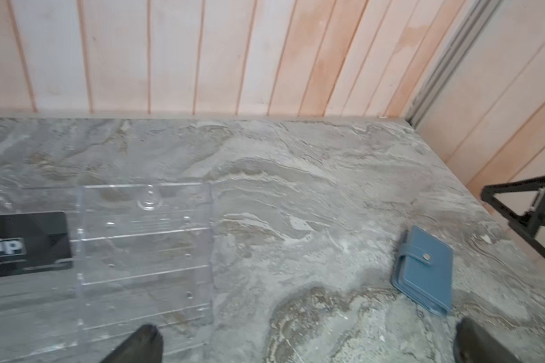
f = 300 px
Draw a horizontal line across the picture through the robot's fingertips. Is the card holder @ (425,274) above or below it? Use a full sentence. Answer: The card holder @ (425,274) appears above the robot's fingertips in the picture.
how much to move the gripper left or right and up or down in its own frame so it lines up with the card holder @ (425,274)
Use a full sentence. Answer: The in-plane displacement from the gripper axis to the card holder @ (425,274) amounts to 6.5 inches right and 8.3 inches down.
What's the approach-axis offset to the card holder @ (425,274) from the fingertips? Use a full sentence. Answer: The along-axis distance from the fingertips to the card holder @ (425,274) works out to 9.1 inches.
